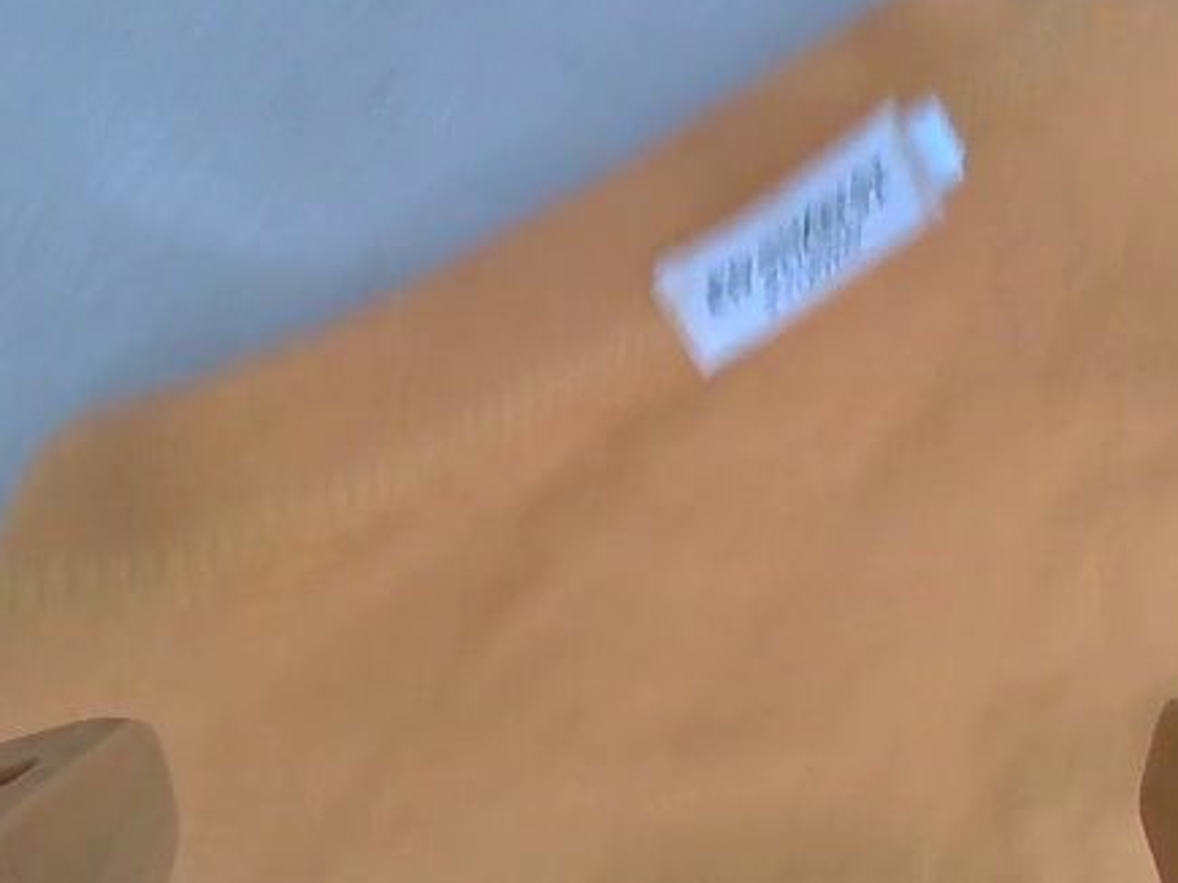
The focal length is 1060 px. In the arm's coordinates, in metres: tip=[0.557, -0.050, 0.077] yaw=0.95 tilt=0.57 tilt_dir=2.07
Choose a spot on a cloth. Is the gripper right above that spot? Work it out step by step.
Cloth: pixel (586, 681)
Where the gripper would land: (546, 641)
Error right in the picture ≈ 0.005 m
Error up in the picture ≈ -0.006 m
Picture right, in the arm's axes = (cos(yaw), sin(yaw)) = (cos(0.95), sin(0.95)) = (0.582, 0.813)
Picture up, in the arm's axes = (-sin(yaw), cos(yaw)) = (-0.813, 0.582)
Move = error right × picture right + error up × picture up = 0.005 × (0.582, 0.813) + (-0.006) × (-0.813, 0.582) = (0.008, 0.001) m
Goal = tip + move = (0.557, -0.050) + (0.008, 0.001) = (0.565, -0.049) m
Length of the move = √(0.008² + 0.001²) = 0.008 m
Lined up (within 0.02 m)? 0.008 < 0.02, so yes
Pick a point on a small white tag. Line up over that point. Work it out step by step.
Small white tag: pixel (840, 215)
Where the gripper would land: (546, 641)
Error right in the picture ≈ 0.042 m
Error up in the picture ≈ 0.060 m
Picture right, in the arm's axes = (cos(yaw), sin(yaw)) = (cos(0.95), sin(0.95)) = (0.582, 0.813)
Picture up, in the arm's axes = (-sin(yaw), cos(yaw)) = (-0.813, 0.582)
Move = error right × picture right + error up × picture up = 0.042 × (0.582, 0.813) + 0.060 × (-0.813, 0.582) = (-0.024, 0.069) m
Goal = tip + move = (0.557, -0.050) + (-0.024, 0.069) = (0.533, 0.019) m
Length of the move = √((-0.024)² + 0.069²) = 0.073 m
Already lined up (within 0.02 m)? 0.073 ≥ 0.02, so no
